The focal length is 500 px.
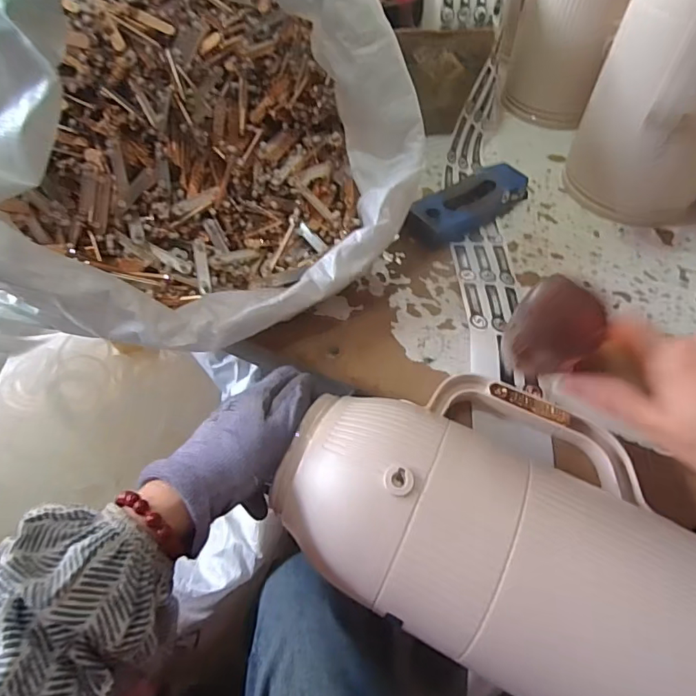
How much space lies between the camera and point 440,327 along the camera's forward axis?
16.96 inches

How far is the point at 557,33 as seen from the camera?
0.52m

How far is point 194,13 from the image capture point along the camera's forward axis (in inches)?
18.59

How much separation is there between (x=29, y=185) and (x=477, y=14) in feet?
1.58

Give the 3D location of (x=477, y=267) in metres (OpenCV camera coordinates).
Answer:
(0.123, -0.078, 0.466)

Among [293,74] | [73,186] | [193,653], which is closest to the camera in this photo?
[73,186]

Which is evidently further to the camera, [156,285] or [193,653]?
[193,653]

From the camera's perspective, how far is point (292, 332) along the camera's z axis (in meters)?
0.43

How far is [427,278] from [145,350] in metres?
0.37

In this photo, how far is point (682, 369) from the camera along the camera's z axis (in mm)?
241

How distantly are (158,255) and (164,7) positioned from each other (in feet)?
0.88

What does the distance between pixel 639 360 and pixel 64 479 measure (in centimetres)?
56.3

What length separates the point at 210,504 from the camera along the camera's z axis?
303mm

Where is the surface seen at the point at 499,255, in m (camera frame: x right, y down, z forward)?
(0.148, -0.093, 0.481)

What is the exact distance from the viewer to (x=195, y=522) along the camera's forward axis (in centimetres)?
29.7

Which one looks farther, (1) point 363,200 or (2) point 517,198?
(2) point 517,198

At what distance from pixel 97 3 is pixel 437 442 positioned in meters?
0.49

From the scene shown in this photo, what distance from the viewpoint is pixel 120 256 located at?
0.43 meters

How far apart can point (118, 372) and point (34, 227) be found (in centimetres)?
23.9

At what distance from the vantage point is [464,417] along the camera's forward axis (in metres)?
0.39

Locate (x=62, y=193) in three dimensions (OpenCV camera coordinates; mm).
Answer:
(-248, -136, 419)

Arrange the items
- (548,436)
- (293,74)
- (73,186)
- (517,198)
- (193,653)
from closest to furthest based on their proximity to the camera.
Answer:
(548,436)
(73,186)
(293,74)
(517,198)
(193,653)

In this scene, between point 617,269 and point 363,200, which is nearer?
point 363,200
